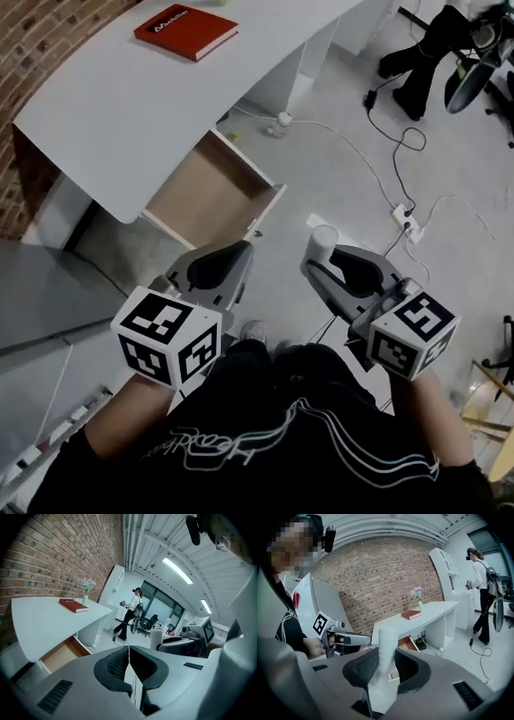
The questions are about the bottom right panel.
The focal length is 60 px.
Query: need distance the cylinder at (386, 649) to the point at (415, 572)
Answer in a sentence.
Result: Between the cylinder at (386, 649) and the point at (415, 572), the distance is 150.1 centimeters.
Query: Is the cylinder at (386, 649) or is the point at (438, 633) the farther one from the camera? Answer in a sentence.
Result: Looking at the cylinder at (386, 649) and the point at (438, 633), the one further back is the point at (438, 633).
Query: What's the distance from my viewpoint to the point at (404, 581)? Answer in a sentence.
Result: The distance from the camera to the point at (404, 581) comes out to 103.9 centimeters.
Query: camera to the point at (340, 602) distance pls
Answer in a sentence.
Result: The depth of the point at (340, 602) is 83.1 centimeters.
Query: How far off is the point at (388, 580) from whoever took this picture? Answer in a sentence.
Result: The point at (388, 580) appears at a camera distance of 99.1 centimeters.
